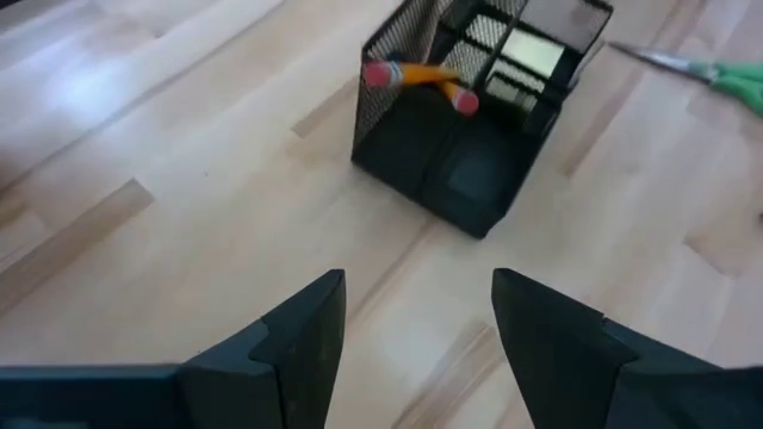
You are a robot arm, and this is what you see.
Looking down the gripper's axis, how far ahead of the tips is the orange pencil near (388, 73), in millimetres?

Looks like 135 millimetres.

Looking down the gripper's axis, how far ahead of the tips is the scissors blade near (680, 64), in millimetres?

Looks like 277 millimetres.

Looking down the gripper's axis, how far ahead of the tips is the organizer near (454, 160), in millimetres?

Looks like 176 millimetres.

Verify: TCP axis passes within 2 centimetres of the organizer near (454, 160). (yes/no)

No

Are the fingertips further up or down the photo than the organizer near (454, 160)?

The fingertips are further down in the photo.

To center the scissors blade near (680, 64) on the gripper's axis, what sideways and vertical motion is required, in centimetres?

The gripper should go 25.7 centimetres right and 6.8 centimetres up.

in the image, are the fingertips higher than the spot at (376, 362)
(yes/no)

Yes.

